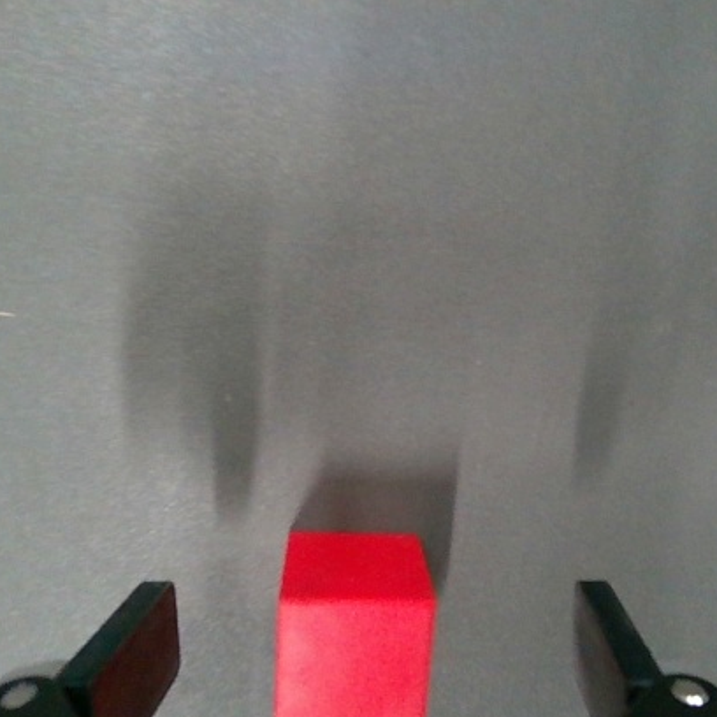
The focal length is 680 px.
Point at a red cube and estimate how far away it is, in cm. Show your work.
Location: (357, 605)
Opposite edges: (279, 634), (432, 640)
Apparent size = sqrt((432 - 279)**2 + (640 - 634)**2) = 153 px
True size ~ 3.3 cm
Distance = focal length * true size / apparent size = 680 * 3.3 / 153 = 14.7 cm
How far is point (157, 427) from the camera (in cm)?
17.2
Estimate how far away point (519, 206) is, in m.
0.17
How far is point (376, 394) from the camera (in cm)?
17.8
